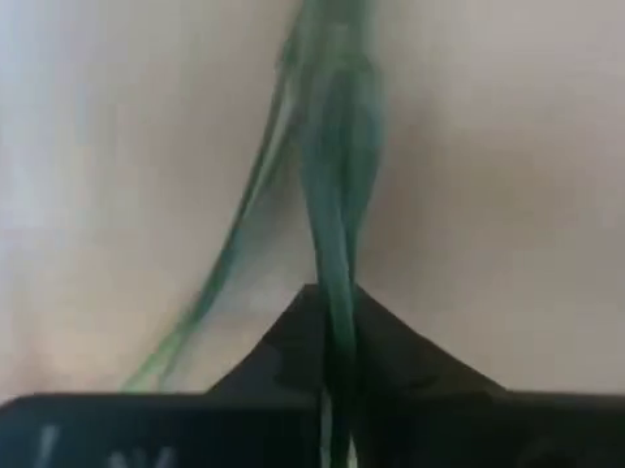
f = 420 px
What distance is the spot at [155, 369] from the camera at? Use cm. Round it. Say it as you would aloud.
thirteen centimetres

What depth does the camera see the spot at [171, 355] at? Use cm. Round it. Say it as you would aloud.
thirteen centimetres

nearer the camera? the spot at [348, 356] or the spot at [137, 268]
the spot at [348, 356]

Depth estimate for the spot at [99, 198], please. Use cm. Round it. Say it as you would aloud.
ten centimetres

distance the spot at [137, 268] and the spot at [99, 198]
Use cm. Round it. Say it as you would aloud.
two centimetres

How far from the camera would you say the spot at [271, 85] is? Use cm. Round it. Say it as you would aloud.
nine centimetres

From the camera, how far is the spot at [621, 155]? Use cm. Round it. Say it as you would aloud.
nine centimetres

